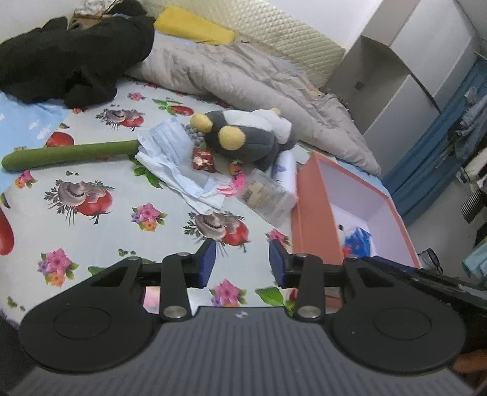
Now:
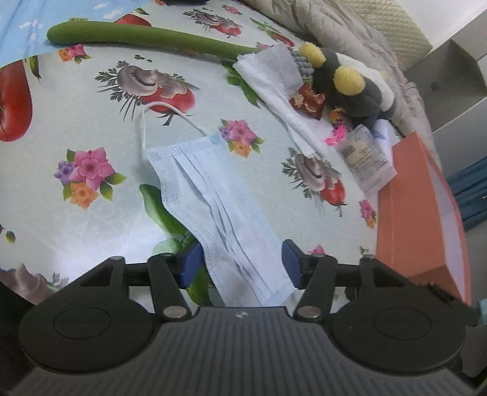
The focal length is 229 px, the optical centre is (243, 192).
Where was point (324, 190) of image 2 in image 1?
[226, 236]
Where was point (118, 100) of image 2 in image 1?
[62, 212]
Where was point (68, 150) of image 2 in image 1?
[41, 253]
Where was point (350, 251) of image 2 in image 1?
[259, 278]
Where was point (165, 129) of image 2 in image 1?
[95, 226]
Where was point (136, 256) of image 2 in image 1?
hidden
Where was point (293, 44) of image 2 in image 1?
[192, 112]
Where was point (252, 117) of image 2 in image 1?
[156, 198]
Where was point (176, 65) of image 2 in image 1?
[96, 172]
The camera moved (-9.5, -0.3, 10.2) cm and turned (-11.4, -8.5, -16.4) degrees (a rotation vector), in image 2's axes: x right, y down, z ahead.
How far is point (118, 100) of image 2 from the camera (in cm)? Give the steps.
In image 1: (62, 212)
Lens distortion: too large to triangulate
Depth ≈ 20.2 cm
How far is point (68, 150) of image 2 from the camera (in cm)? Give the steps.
In image 1: (41, 253)
Lens distortion: too large to triangulate
Depth ≈ 15.5 cm
